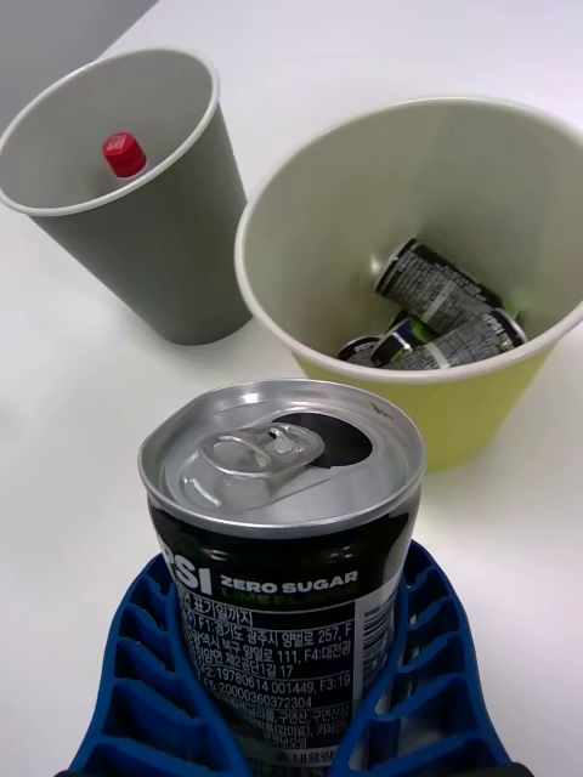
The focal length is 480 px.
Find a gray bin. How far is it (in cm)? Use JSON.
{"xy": [132, 194], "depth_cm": 34.2}
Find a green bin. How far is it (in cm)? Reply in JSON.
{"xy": [443, 419], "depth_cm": 28.3}
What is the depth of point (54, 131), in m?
0.440
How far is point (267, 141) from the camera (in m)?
0.684
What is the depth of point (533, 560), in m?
0.371
